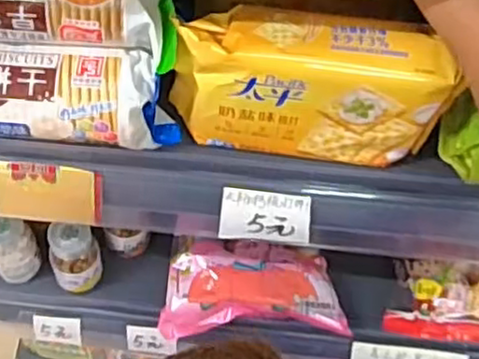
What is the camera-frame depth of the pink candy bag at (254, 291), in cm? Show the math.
Edges: (157, 325), (347, 320)
Actual size across the view ~ 16.1 cm
Apparent size = sqrt((347 - 157)**2 + (325 - 320)**2) = 190 px
Focal length ~ 670 px
Distance = focal length * actual size / apparent size = 670 * 16.1 / 190 = 56.8 cm
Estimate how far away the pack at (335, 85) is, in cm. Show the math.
Edges: (177, 53), (464, 87)
Actual size across the view ~ 16.0 cm
Apparent size = sqrt((464 - 177)**2 + (87 - 53)**2) = 289 px
Distance = focal length * actual size / apparent size = 670 * 16.0 / 289 = 37.1 cm
